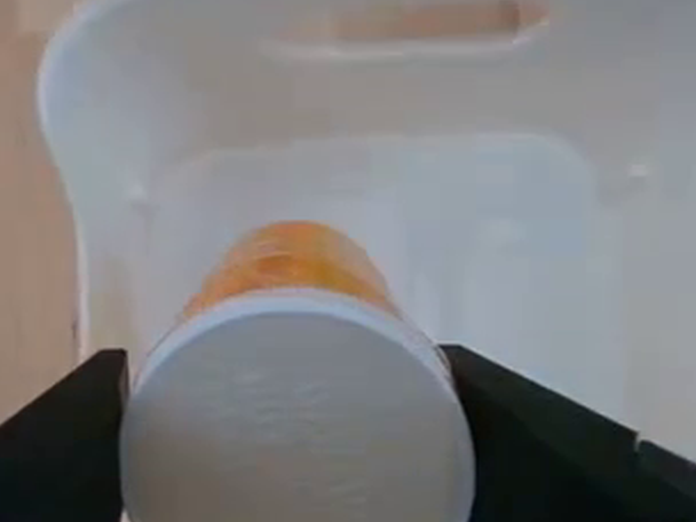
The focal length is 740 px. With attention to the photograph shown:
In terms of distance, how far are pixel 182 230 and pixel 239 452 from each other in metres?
0.129

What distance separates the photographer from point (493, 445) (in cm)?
9.1

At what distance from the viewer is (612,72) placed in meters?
0.177

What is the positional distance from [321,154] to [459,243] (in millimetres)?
45

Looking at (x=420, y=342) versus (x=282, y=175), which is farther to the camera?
(x=282, y=175)

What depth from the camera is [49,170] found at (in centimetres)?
20.7

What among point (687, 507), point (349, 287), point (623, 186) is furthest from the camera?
point (623, 186)

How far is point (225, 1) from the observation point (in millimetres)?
139

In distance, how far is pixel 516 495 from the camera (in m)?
0.086

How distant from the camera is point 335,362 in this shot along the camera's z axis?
8.5 cm

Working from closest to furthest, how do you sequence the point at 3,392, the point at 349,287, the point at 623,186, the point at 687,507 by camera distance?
the point at 687,507 → the point at 349,287 → the point at 3,392 → the point at 623,186

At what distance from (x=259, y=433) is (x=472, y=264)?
13.5cm

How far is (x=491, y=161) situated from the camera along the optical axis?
0.707 ft

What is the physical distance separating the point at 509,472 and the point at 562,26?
0.103 m

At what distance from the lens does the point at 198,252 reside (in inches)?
8.12

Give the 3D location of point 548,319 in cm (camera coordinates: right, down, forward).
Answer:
(5.2, 1.6, 21.2)

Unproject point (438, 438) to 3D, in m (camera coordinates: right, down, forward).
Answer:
(0.010, 0.020, 0.089)

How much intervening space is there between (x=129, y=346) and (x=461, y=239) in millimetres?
96

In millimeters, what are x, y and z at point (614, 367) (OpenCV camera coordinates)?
(68, 28, 210)

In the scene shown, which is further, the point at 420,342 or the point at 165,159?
the point at 165,159

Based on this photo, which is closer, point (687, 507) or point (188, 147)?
point (687, 507)

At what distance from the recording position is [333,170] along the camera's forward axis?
0.212m

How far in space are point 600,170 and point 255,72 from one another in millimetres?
104
